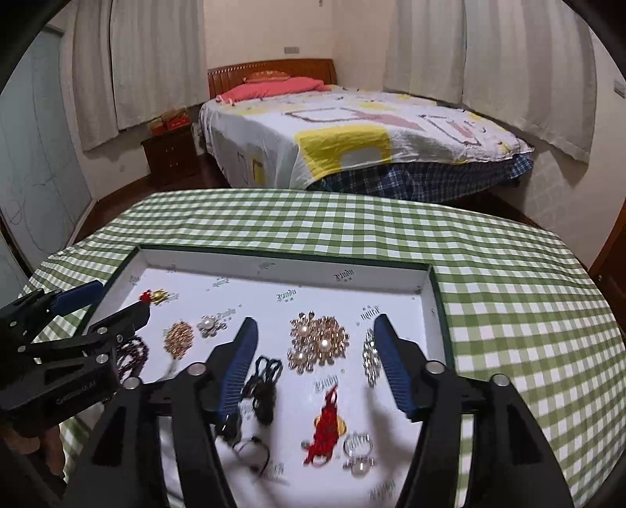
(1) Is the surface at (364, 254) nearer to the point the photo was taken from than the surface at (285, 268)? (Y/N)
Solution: N
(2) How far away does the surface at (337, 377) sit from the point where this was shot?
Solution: ~162 mm
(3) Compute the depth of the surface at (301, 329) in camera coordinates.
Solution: ~194 mm
